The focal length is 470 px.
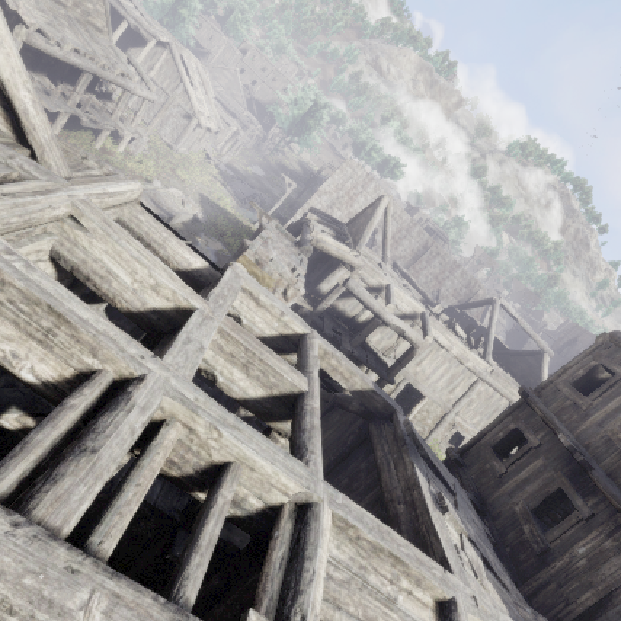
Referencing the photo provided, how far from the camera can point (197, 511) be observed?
25.3 ft

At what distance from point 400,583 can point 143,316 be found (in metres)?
4.70

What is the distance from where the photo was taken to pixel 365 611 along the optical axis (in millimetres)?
4732

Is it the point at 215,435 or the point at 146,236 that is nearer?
the point at 215,435

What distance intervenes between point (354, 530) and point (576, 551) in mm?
6479

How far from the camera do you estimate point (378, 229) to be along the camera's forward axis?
1458 inches

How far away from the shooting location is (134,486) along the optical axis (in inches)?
159

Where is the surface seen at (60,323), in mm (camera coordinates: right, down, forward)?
(-2289, 112, 4465)

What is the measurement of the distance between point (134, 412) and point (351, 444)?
22.4 ft

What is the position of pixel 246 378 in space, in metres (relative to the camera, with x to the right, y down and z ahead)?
(-0.92, 1.00, 7.02)

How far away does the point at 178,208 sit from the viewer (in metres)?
27.4

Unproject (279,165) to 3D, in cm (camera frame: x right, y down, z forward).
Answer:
(-450, -2268, 7218)

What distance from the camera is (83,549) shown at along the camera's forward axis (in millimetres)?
3488

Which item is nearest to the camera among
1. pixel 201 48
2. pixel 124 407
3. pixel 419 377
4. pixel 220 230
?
pixel 124 407

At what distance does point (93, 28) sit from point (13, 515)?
2761 cm

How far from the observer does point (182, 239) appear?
370 inches

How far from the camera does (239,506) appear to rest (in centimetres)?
502

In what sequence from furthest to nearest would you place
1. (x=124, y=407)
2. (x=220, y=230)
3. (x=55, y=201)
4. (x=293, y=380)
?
(x=220, y=230) → (x=293, y=380) → (x=55, y=201) → (x=124, y=407)

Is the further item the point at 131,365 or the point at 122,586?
the point at 131,365

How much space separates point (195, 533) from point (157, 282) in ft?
11.4

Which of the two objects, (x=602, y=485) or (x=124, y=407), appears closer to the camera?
(x=124, y=407)

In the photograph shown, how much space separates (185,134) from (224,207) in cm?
721

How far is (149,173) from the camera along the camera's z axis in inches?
1170
